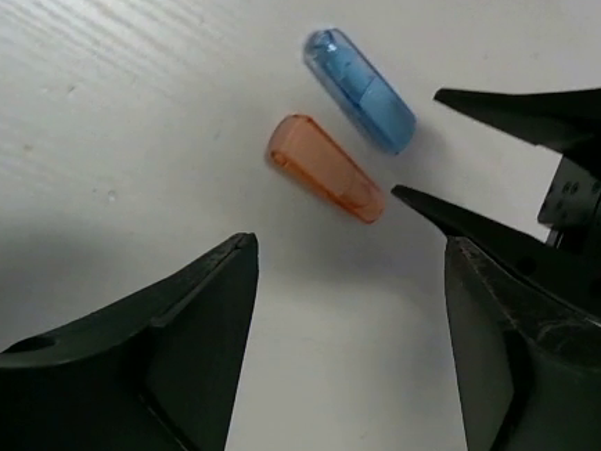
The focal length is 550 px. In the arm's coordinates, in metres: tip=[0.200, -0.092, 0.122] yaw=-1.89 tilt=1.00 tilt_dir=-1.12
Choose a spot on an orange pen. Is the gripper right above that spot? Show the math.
Orange pen: at (303, 150)
Spot straight below the gripper: (155, 180)
Offset right in the picture ≈ 0.067 m
Offset up in the picture ≈ 0.005 m
Picture right, in the arm's axes = (cos(yaw), sin(yaw)) = (cos(-1.89), sin(-1.89)) = (-0.314, -0.949)
Picture up, in the arm's axes = (-sin(yaw), cos(yaw)) = (0.949, -0.314)
Move = offset right * picture right + offset up * picture up = 0.067 * (-0.314, -0.949) + 0.005 * (0.949, -0.314) = (-0.016, -0.065) m
New position = tip + move = (0.200, -0.092) + (-0.016, -0.065) = (0.184, -0.157) m
Distance to move = sqrt((-0.016)^2 + (-0.065)^2) = 0.067 m
Lined up (within 0.02 m)? 0.067 >= 0.02, so no
